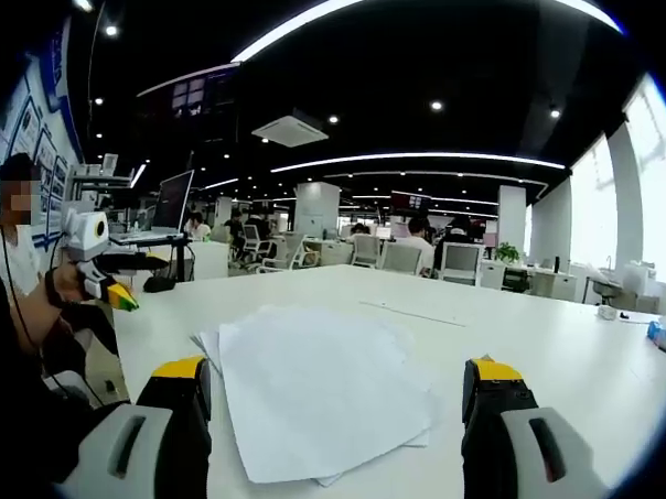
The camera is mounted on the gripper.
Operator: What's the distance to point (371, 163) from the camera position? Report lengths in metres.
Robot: Approximately 5.068m.
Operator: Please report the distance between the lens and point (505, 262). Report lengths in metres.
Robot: Close to 2.771m.
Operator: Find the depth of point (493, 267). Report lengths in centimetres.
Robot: It's 252.9cm away.
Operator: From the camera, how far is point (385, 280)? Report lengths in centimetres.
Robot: It's roughly 97.2cm from the lens.
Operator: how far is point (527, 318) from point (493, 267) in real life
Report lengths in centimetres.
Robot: About 256.2cm.
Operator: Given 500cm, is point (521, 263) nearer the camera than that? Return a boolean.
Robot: True
